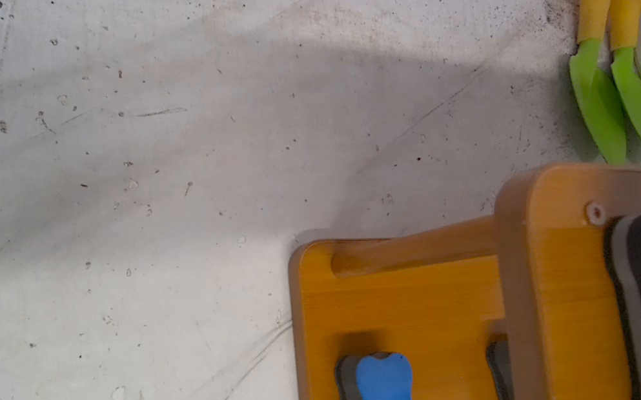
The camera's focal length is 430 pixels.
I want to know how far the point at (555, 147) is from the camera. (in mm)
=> 425
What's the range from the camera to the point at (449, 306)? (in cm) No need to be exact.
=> 31
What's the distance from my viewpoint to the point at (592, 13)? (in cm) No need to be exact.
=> 46
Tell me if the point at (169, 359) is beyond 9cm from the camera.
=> Yes.
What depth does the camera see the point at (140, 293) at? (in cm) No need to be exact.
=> 21
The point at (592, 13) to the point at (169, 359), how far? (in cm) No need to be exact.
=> 45
